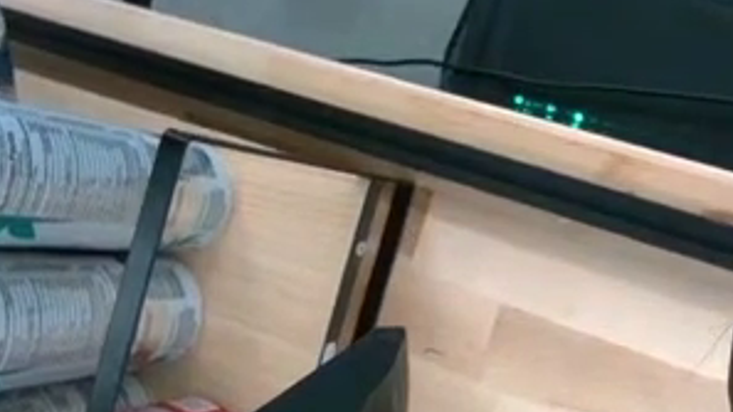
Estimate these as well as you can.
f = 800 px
The spot at pixel (53, 368) — depth? (in centimeters) Tell me briefly. Looks like 36.1cm.
Guess how far the spot at pixel (146, 405) is from the lens. (in centimeters) Tell me briefly. Depth: 42.4cm.
For the spot at pixel (600, 243) and the spot at pixel (376, 403), which is farther from the camera? Answer in a sentence. The spot at pixel (600, 243) is the farther one.
